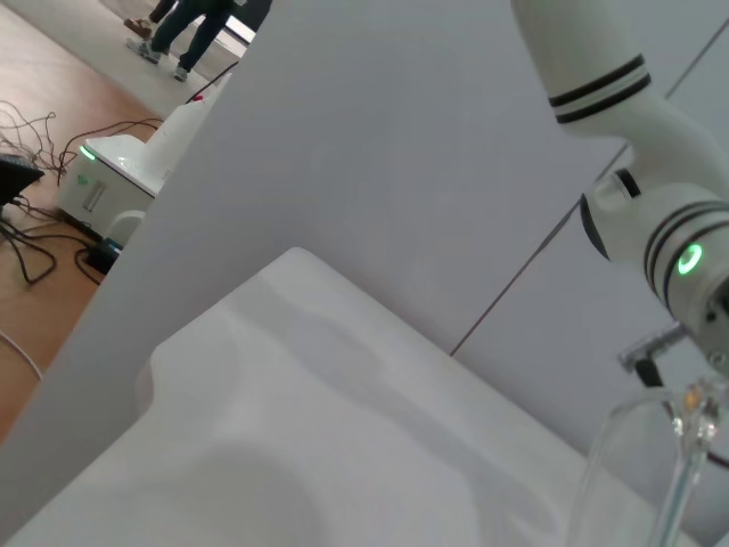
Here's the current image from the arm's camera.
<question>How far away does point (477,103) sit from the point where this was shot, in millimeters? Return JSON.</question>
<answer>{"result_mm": 726}</answer>
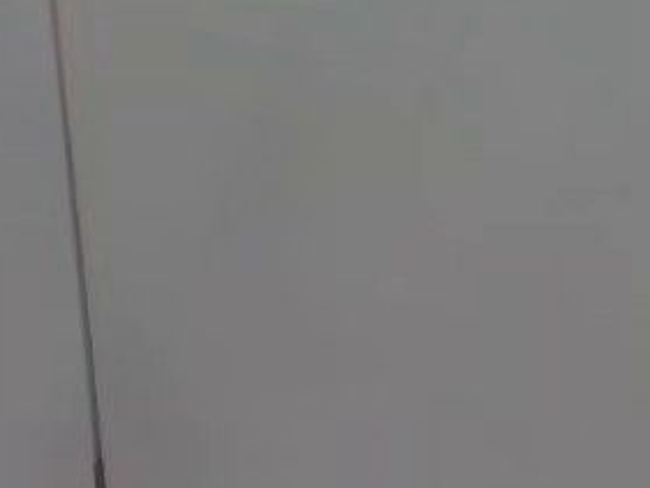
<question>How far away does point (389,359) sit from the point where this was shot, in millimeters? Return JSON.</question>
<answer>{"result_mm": 491}</answer>
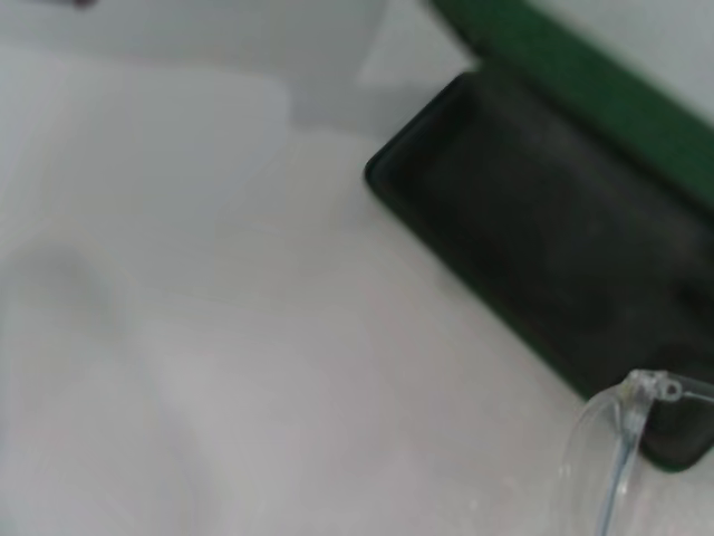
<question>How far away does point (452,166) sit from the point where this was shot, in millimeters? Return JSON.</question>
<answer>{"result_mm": 267}</answer>
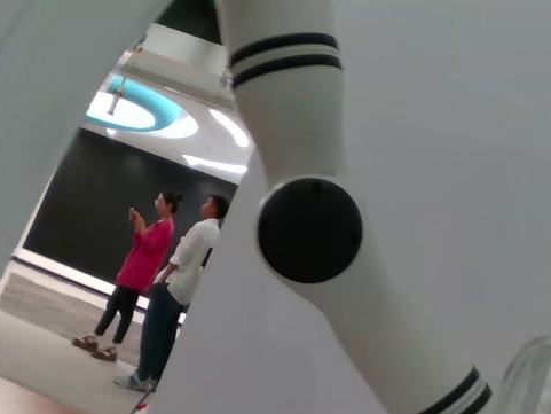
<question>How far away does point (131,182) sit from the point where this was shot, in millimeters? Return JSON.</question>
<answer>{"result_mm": 4923}</answer>
